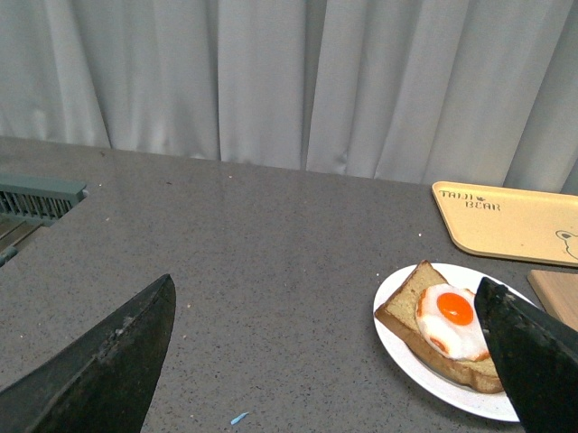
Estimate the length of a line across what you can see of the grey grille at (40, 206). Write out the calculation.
Actual size ≈ 8.3 cm
Edges: (39, 222), (44, 178)
Apparent size = √((44 - 39)² + (222 - 178)²) = 44 px
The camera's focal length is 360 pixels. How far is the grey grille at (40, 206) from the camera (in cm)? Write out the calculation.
Depth = focal length × actual size / apparent size = 360 × 8.3 / 44 = 67.9 cm
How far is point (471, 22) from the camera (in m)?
0.57
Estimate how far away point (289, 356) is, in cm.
37.7
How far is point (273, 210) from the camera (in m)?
0.62
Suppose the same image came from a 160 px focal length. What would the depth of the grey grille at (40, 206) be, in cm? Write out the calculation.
Depth = focal length × actual size / apparent size = 160 × 8.3 / 44 = 30.2 cm
